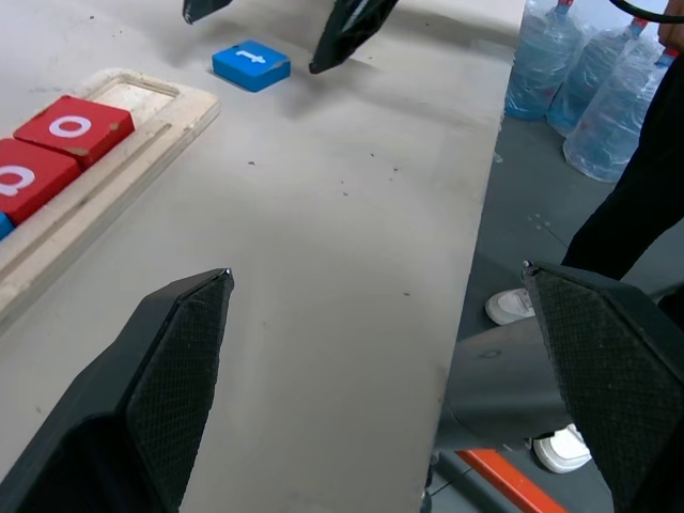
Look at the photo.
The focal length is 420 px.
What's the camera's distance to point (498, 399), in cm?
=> 32.2 centimetres
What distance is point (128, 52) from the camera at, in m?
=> 0.220 metres
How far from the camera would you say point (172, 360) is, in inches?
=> 2.7 inches
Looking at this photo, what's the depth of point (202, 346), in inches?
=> 3.2 inches
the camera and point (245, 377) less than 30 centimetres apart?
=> yep
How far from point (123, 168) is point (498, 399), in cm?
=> 29.8 centimetres
